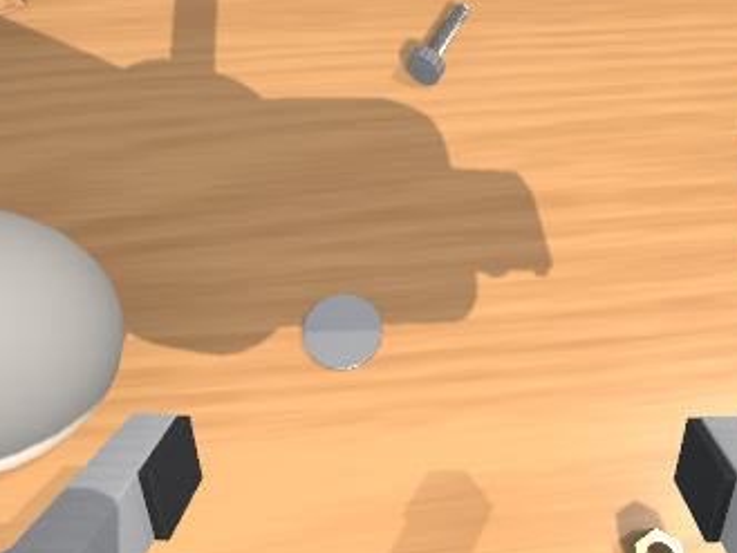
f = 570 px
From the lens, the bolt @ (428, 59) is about 0.21 m away.
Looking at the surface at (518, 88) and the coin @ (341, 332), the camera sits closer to the coin @ (341, 332).
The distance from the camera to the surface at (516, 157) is 0.21 m.
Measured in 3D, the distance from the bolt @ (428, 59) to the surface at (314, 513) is 0.16 m.
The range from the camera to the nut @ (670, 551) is 0.15 m.
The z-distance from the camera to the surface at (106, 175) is 0.22 m.
